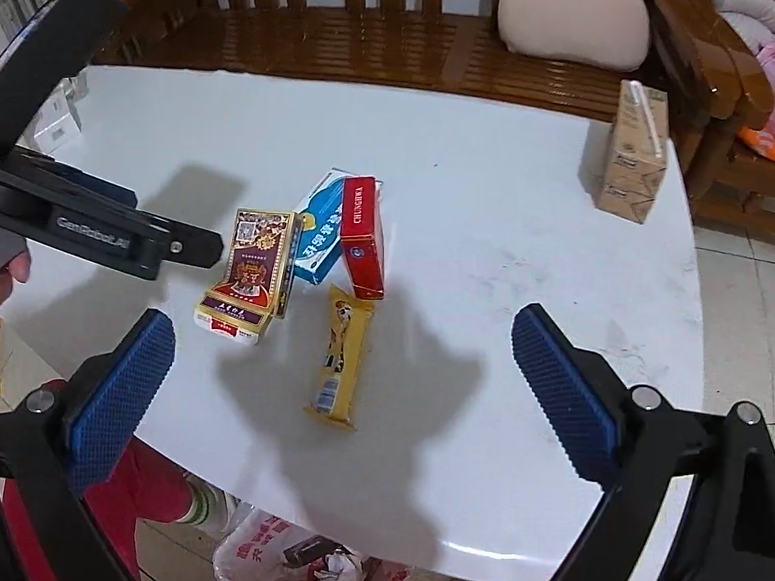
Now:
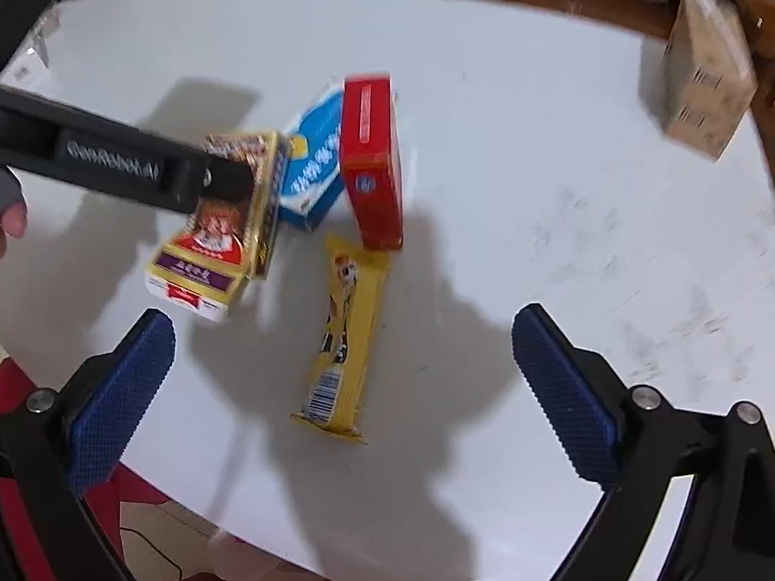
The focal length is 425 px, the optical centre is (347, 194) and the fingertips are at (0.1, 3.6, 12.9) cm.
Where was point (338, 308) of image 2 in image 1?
[337, 337]
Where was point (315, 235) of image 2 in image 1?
[320, 287]
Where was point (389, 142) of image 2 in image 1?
[374, 224]
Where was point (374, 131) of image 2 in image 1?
[364, 216]
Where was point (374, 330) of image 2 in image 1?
[362, 353]
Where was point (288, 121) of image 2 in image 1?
[299, 202]
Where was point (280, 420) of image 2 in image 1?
[295, 412]
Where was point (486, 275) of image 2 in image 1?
[445, 315]
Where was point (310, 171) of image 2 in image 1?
[317, 240]
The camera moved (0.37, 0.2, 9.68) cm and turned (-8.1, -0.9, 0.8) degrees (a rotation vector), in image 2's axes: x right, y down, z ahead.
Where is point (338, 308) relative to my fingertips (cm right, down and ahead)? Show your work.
Same point in image 1: (337, 337)
Lens distortion: too large to triangulate
Depth ~ 21.5 cm
Right of the camera = (x - centre x) * depth / focal length = (338 - 347) * 21.5 / 425 = -0.5 cm
Down from the camera = (y - centre y) * depth / focal length = (308 - 194) * 21.5 / 425 = 5.8 cm
From the fingertips = (right, down, depth) - fingertips = (-0.5, 5.8, 21.5) - (0.1, 3.6, 12.9) = (-0.6, 2.2, 8.6) cm
Would closing now pinch that exact spot? no
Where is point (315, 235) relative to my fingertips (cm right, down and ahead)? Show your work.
Same point in image 1: (320, 287)
Lens distortion: small
Without the rotation = (320, 287) rotated by (8.1, 0.9, -0.8) degrees = (328, 226)
Shift in x = 328 - 315 = 13 px
Pixels from centre = 328 - 347 = -19 px
Depth = (focal length * move right - pixels from centre * move ahead) / shift = (425 * 0.37 - (-19) * 9.68) / 13 = (157.25 - (-183.92)) / 13 = 341.17 / 13 = 26.2 cm
Right of the camera = (x - centre x) * depth / focal length = (315 - 347) * 26.2 / 425 = -2.0 cm
Down from the camera = (y - centre y) * depth / focal length = (235 - 194) * 26.2 / 425 = 2.5 cm
From the fingertips = (right, down, depth) - fingertips = (-2.0, 2.5, 26.2) - (0.1, 3.6, 12.9) = (-2.1, -1.1, 13.3) cm
Would closing now pinch that exact spot? no
